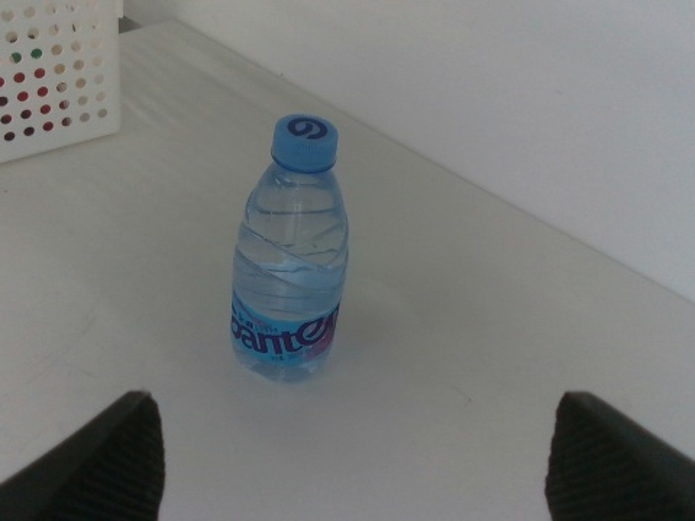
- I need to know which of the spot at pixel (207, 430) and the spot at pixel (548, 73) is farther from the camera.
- The spot at pixel (548, 73).
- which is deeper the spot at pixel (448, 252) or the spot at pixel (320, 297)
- The spot at pixel (448, 252).
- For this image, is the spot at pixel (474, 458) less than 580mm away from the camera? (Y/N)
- Y.
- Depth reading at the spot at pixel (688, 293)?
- Approximately 519mm.
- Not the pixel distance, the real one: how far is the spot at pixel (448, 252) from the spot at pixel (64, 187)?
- Approximately 307mm.
